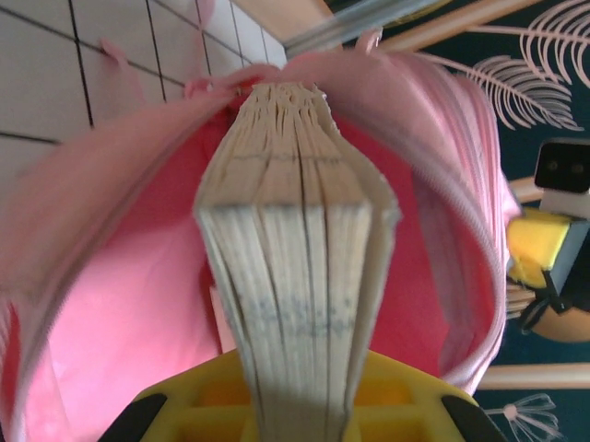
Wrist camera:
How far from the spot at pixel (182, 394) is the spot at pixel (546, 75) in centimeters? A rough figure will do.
81

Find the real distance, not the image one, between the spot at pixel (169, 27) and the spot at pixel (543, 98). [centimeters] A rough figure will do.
64

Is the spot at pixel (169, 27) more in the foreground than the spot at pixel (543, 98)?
yep

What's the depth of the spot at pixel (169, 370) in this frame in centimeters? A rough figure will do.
32

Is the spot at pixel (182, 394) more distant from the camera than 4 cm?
yep

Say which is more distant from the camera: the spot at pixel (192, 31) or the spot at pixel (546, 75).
spot at pixel (546, 75)

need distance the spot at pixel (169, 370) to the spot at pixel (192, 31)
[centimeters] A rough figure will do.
42

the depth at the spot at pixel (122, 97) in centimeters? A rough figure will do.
36

